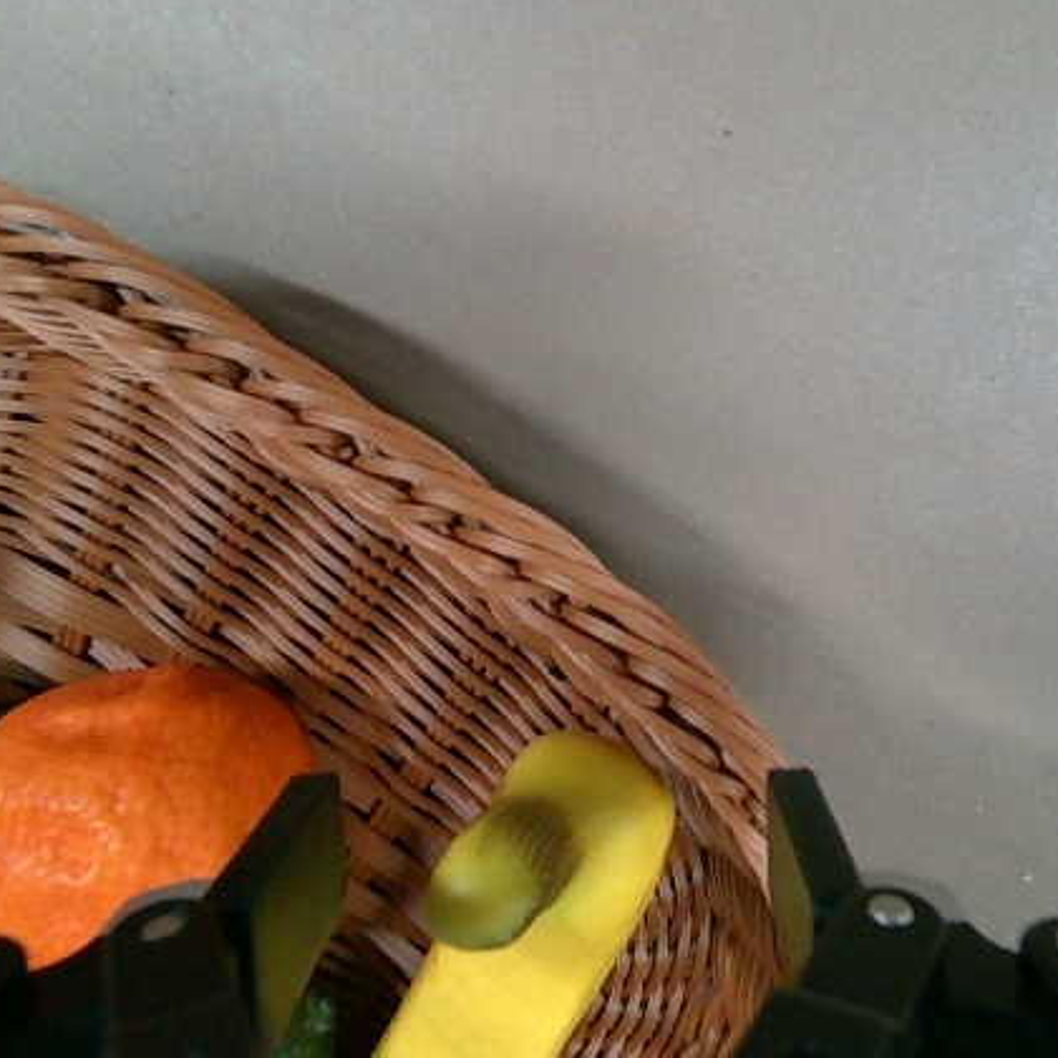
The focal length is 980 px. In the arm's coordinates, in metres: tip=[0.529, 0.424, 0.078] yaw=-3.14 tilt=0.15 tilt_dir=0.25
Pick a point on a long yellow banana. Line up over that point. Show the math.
Long yellow banana: pixel (542, 887)
Where the gripper would land: (554, 812)
Error right in the image ≈ 0.004 m
Error up in the image ≈ 0.005 m, ignoring height (the point only appears below the landing spot because of the viewpoint)
Image right, in the arm's axes = (cos(yaw), sin(yaw)) = (cos(-3.14), sin(-3.14)) = (-1.000, -0.002)
Image up, in the arm's axes = (-sin(yaw), cos(yaw)) = (0.002, -1.000)
Move = error right × image right + error up × image up = 0.004 × (-1.000, -0.002) + 0.005 × (0.002, -1.000) = (-0.004, -0.005) m
Target = tip + move = (0.529, 0.424) + (-0.004, -0.005) = (0.525, 0.419) m
Distance to move = √((-0.004)² + (-0.005)²) = 0.006 m
Lined up already (within 0.02 m)? 0.006 < 0.02, so yes
